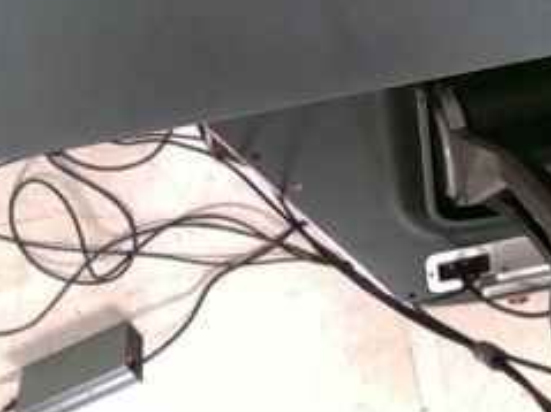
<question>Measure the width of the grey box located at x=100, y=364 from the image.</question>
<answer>Something like 0.09 metres.</answer>
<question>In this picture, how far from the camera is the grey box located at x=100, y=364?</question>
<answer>It's roughly 1.41 metres from the lens.</answer>
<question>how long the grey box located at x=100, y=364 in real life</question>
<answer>I make the grey box located at x=100, y=364 about 0.22 metres.</answer>
